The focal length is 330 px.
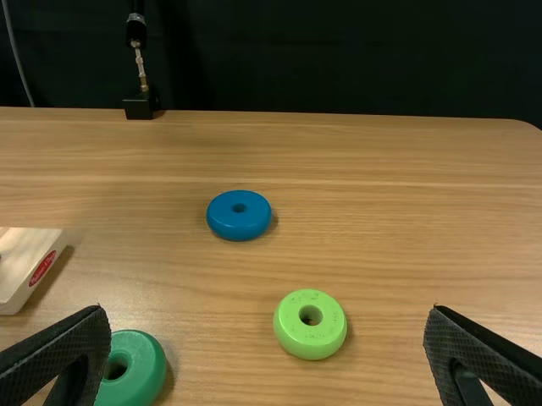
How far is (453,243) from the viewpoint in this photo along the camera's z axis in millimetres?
333

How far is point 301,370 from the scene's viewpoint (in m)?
0.227

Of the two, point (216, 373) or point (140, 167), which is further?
point (140, 167)

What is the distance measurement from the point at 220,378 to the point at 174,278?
0.327ft

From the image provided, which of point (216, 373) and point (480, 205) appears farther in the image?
point (480, 205)

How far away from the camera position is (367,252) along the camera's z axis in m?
0.320

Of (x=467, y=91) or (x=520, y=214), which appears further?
(x=467, y=91)

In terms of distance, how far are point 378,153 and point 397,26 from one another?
32.3cm

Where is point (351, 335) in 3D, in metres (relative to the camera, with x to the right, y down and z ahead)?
(0.066, 0.100, 0.249)

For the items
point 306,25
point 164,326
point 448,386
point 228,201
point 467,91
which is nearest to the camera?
point 448,386

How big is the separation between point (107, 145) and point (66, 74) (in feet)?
1.144

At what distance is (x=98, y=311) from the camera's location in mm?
91

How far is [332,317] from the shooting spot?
0.237 m

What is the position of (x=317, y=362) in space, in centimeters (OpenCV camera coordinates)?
(3.7, 11.2, 23.1)

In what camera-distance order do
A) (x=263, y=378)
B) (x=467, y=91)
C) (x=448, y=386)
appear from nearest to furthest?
(x=448, y=386) → (x=263, y=378) → (x=467, y=91)

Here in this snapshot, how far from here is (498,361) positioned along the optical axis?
0.065 m

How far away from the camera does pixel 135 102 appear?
1.819 feet

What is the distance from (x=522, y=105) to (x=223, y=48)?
2.157ft

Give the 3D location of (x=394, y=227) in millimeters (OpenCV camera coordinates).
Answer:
(137, 25, 350)

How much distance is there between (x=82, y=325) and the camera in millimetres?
82

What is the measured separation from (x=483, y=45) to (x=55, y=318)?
0.824 meters

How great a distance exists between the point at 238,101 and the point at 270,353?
600 millimetres

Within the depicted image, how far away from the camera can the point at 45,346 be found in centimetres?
6.9
